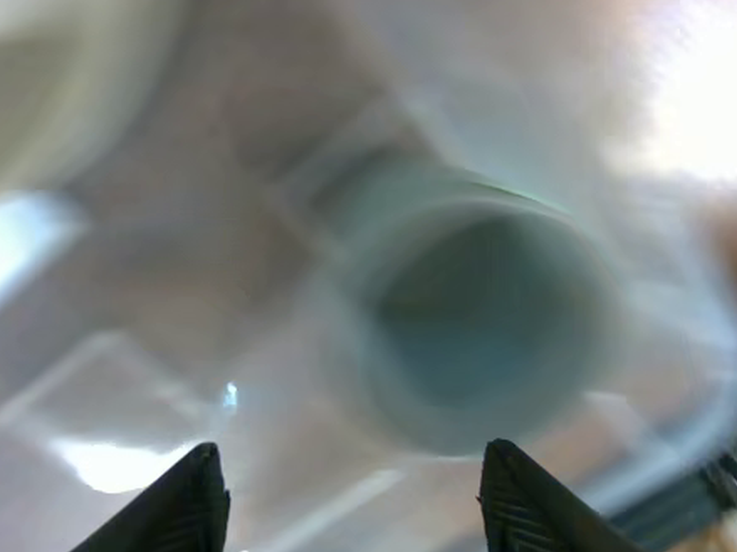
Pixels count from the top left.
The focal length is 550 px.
Is the spot at pixel <180, 155> further away from the camera than the spot at pixel <643, 532>? Yes or no?
Answer: no
Straight-line distance, the spot at pixel <522, 252> to the spot at pixel <371, 146>? No need to be exact. Spell it out.
Answer: eighty-seven millimetres
Given 100 millimetres, is the spot at pixel <522, 252> nearer the camera than that? Yes or no?
Answer: no
How far is the spot at pixel <256, 393> located from the spot at pixel <580, 15>? No need to be exact. Spell it out.
Answer: two hundred twenty-three millimetres
